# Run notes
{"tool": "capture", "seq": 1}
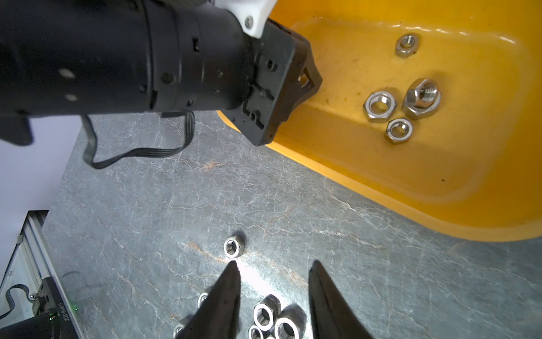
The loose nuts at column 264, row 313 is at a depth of 19 centimetres.
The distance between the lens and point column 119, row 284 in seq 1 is 30 centimetres.
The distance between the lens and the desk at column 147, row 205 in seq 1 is 29 centimetres.
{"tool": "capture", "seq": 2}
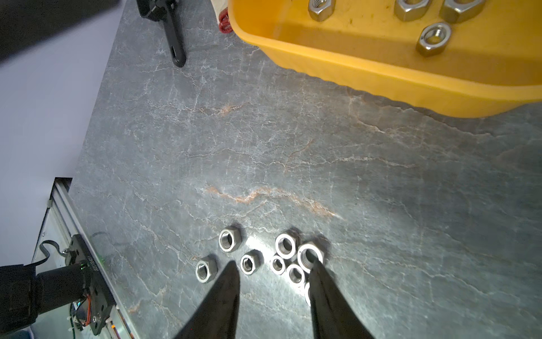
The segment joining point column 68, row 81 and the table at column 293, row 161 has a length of 55 centimetres.
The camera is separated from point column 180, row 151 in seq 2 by 28 centimetres.
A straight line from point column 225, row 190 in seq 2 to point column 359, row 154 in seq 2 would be 15 centimetres long.
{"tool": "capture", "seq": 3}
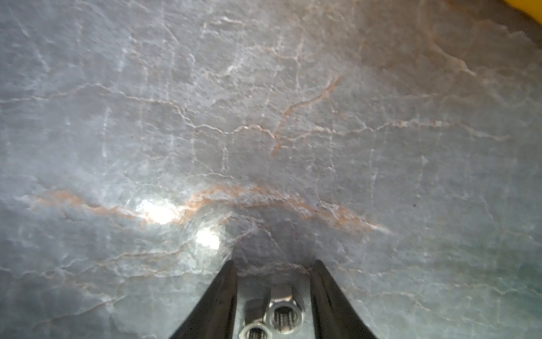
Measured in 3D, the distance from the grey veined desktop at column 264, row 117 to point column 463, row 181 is 10 centimetres.
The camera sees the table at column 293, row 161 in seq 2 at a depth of 20 centimetres.
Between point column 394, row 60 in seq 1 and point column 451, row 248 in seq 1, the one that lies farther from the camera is point column 394, row 60 in seq 1.
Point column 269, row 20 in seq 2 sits 21 centimetres from the camera.
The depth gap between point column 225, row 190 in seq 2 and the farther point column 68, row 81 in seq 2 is 19 centimetres.
